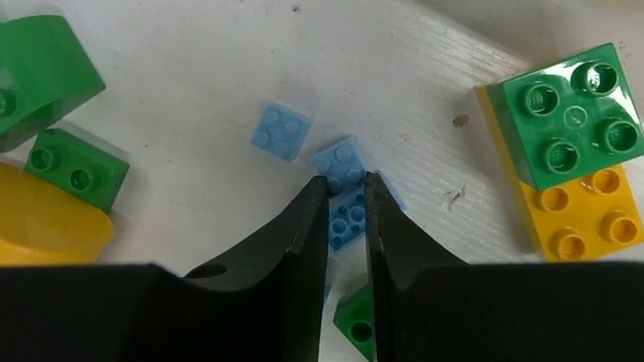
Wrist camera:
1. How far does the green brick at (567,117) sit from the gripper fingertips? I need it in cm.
~7.1 centimeters.
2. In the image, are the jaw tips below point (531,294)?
No.
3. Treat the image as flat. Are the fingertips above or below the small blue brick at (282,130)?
Below.
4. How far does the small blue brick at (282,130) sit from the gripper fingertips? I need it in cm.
~3.2 centimeters.
